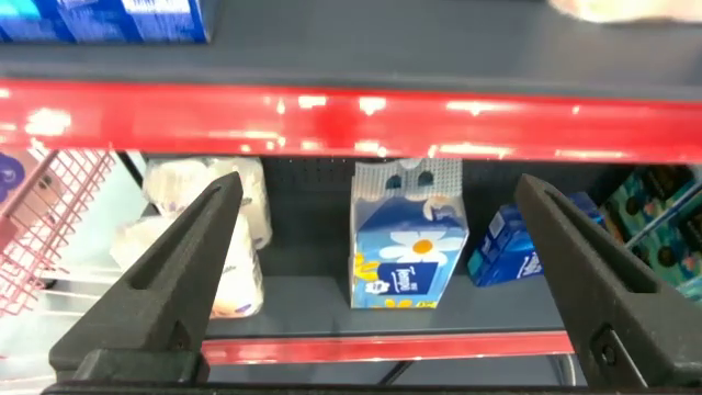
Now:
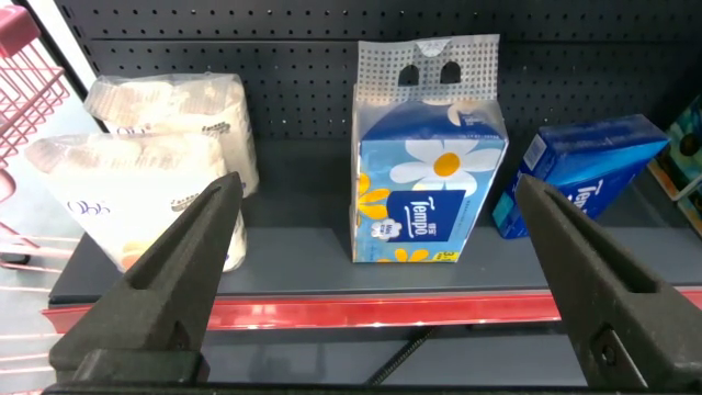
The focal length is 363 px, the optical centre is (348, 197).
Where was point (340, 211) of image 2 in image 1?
[341, 260]
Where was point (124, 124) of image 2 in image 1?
[170, 202]
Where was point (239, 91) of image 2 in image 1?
[260, 171]
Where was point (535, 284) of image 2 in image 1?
[500, 327]
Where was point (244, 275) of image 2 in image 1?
[262, 320]
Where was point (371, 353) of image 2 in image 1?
[367, 372]
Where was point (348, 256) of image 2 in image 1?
[347, 303]
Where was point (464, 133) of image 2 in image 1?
[435, 226]
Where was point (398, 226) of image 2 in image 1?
[387, 285]
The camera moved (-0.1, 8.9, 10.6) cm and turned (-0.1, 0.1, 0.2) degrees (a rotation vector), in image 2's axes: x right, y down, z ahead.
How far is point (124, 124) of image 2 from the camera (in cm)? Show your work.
Same point in image 1: (170, 202)
Lens distortion: small
Corrected for the turn = (170, 202) rotated by (0.1, -0.1, -0.2) degrees = (169, 202)
Parallax in y = 202 - 124 = 78 px
Pixels from centre = 202 - 197 = 5 px
Depth = (focal length · move down - pixels from centre · move ahead) / parallax = (363 · 8.9 - 5 · 10.6) / 78 = (3230.7 - 53) / 78 = 3177.7 / 78 = 40.7 cm
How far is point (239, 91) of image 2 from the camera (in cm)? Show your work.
Same point in image 1: (260, 171)
Lens distortion: small
Corrected for the turn = (260, 171) rotated by (0.1, -0.1, -0.2) degrees = (259, 171)
Parallax in y = 171 - 91 = 80 px
Pixels from centre = 171 - 197 = -26 px
Depth = (focal length · move down - pixels from centre · move ahead) / parallax = (363 · 8.9 - (-26) · 10.6) / 80 = (3230.7 - (-275.6)) / 80 = 3506.3 / 80 = 43.8 cm
